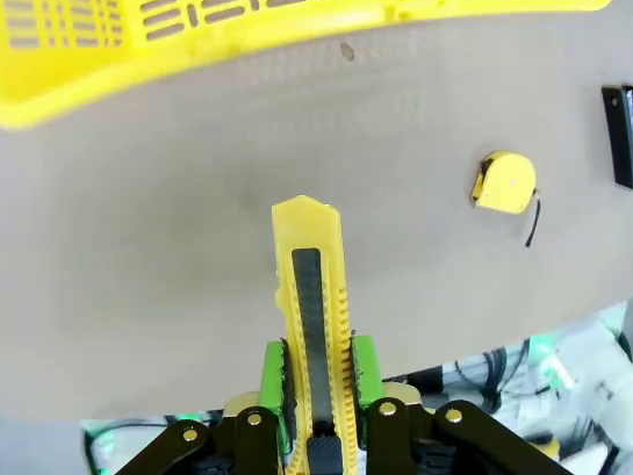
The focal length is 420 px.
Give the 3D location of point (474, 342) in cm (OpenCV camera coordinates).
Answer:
(19.8, 12.9, 48.7)

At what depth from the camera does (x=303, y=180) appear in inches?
15.49

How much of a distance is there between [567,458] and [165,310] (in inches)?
38.38

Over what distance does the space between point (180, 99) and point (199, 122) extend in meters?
0.028

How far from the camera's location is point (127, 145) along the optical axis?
363mm

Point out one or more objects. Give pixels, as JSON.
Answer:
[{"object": "basket", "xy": [274, 7]}, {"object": "yellow-and-black utility knife", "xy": [310, 339]}]

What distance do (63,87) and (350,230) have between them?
30.1 centimetres

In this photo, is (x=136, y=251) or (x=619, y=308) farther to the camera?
(x=619, y=308)

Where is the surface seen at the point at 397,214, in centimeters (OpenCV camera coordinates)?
(8.2, -2.4, 41.6)

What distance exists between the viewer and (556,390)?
65.8 centimetres

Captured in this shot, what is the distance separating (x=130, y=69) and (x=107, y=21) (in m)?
0.176

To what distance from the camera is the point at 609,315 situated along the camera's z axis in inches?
26.09

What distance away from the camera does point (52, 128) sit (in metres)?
0.346

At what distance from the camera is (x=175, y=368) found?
459 mm

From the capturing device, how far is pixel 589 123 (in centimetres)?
40.0

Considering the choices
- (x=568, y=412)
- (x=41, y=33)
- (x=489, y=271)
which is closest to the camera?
(x=41, y=33)

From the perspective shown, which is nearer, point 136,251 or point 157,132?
point 157,132

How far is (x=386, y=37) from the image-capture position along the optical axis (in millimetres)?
353
